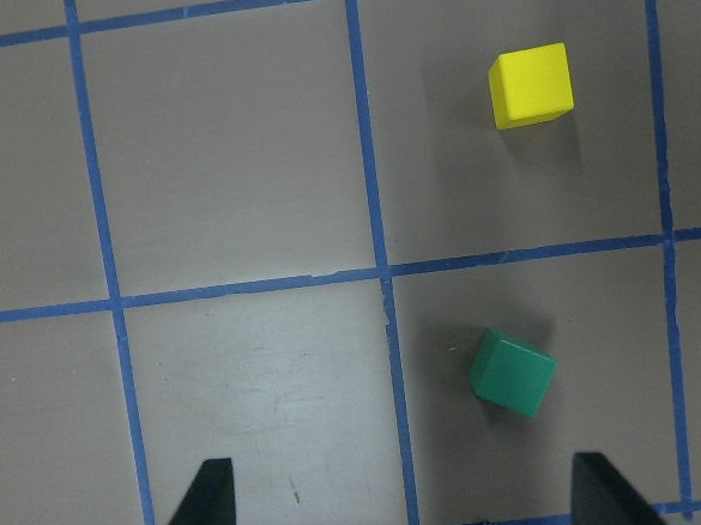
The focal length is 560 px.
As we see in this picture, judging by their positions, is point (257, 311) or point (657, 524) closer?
point (657, 524)

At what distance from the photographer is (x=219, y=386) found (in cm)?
49.6

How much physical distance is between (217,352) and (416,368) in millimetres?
176

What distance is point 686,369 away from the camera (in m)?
0.475

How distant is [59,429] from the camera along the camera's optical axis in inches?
19.92

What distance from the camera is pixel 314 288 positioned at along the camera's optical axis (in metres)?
0.485

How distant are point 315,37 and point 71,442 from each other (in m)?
0.421

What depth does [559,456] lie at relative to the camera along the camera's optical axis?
48.6 centimetres

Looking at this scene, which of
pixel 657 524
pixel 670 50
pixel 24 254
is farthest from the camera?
pixel 24 254

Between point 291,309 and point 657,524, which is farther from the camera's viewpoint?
point 291,309

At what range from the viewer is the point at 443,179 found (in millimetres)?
472

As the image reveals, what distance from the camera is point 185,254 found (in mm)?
488

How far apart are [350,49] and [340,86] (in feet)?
0.103

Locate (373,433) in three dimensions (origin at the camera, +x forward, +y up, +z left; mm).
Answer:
(492, -152, -20)

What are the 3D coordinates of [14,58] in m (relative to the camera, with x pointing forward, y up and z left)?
(0.482, 0.176, 0.289)

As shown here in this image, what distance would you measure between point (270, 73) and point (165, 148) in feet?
0.361

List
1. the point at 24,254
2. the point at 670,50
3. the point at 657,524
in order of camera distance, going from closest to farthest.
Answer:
the point at 657,524, the point at 670,50, the point at 24,254

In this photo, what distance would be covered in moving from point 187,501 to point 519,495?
440 millimetres

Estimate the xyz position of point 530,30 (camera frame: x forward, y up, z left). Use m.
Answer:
(0.460, 0.192, -0.149)

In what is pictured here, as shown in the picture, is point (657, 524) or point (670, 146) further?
point (670, 146)

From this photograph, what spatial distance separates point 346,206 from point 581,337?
0.232 meters

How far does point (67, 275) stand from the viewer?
49.4cm

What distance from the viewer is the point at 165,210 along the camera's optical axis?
0.486 metres
